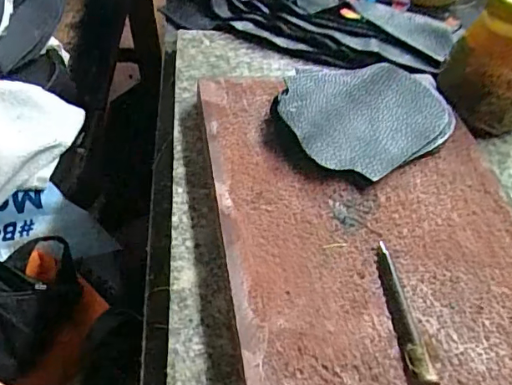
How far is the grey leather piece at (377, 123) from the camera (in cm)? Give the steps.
Endpoints: (286, 126), (455, 116)
True size ≈ 11.2 cm
Apparent size = √((455 − 286)² + (126 − 116)²) = 169 px
Focal length ≈ 510 px
Depth = focal length × true size ÷ apparent size = 510 × 11.2 ÷ 169 = 33.8 cm
